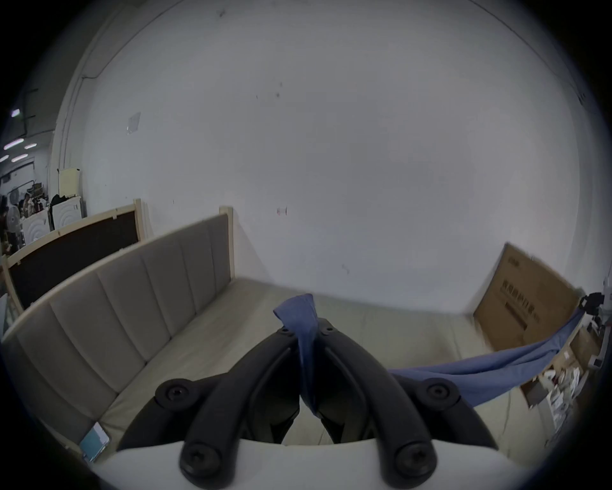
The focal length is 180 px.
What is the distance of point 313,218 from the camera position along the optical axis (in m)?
0.780

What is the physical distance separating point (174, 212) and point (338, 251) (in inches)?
39.06

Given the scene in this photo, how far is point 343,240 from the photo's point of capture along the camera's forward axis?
78.9 cm

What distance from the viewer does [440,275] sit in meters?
0.747

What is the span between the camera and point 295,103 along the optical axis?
61.7 cm

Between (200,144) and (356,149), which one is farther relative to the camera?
(200,144)

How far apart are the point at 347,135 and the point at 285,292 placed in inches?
30.36

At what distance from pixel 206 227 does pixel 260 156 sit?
1.268ft

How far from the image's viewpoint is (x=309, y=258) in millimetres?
850

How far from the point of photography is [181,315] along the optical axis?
54.9cm

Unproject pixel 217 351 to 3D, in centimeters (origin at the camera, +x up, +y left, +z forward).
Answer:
(-35.4, 30.0, 49.8)

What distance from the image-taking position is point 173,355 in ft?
1.394

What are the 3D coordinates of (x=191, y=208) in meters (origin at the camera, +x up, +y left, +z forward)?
(0.212, 0.653, 0.882)

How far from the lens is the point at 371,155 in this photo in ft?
2.109

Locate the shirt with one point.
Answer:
(303, 318)

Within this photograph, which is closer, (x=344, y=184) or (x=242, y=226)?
(x=344, y=184)

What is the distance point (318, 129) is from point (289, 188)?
0.922 feet

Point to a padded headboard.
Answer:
(132, 291)

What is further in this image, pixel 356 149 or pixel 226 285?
pixel 226 285
